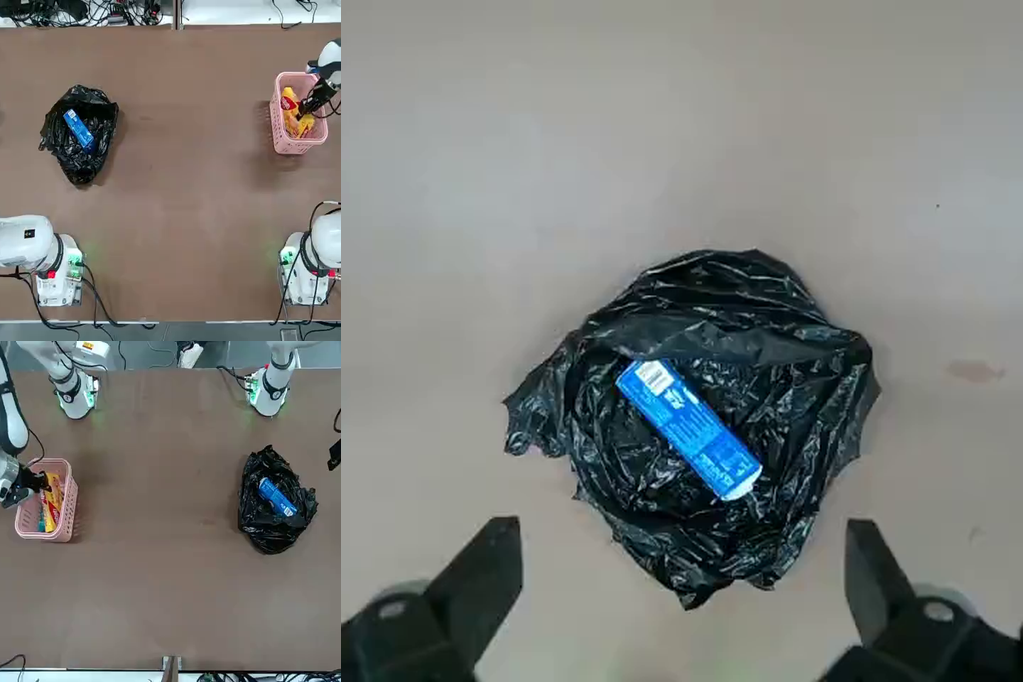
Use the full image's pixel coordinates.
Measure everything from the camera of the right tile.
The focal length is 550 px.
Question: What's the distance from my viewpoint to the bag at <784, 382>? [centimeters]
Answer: 62.3 cm or so.

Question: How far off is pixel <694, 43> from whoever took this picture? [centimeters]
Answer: Depth: 57.5 cm.

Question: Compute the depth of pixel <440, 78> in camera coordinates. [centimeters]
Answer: Somewhere near 59.4 cm.

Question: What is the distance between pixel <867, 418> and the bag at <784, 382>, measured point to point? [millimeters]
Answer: My estimate is 112 mm.

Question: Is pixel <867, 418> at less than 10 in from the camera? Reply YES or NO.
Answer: NO

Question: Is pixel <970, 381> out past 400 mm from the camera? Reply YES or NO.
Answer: YES

